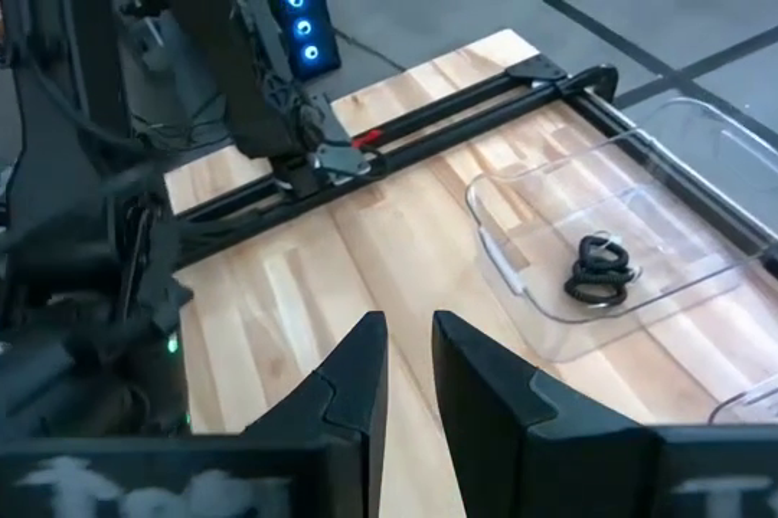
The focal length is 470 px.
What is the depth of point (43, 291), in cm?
21.6
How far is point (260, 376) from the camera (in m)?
0.480
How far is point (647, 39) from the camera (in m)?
1.998
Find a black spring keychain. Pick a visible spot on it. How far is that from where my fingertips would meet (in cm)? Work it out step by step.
Where the fingertips would meet: pixel (417, 335), depth ≈ 10.9 cm
Black spring keychain: pixel (600, 271), depth ≈ 45.7 cm
Forward = object depth − fingertip depth = 45.7 − 10.9 = 34.8 cm
Right of the fingertips ≈ 21.3 cm
Down from the fingertips ≈ -0.3 cm
Distance = √(forward² + right² + down²) = √(34.8² + 21.3² + (-0.3)²) = 40.8 cm
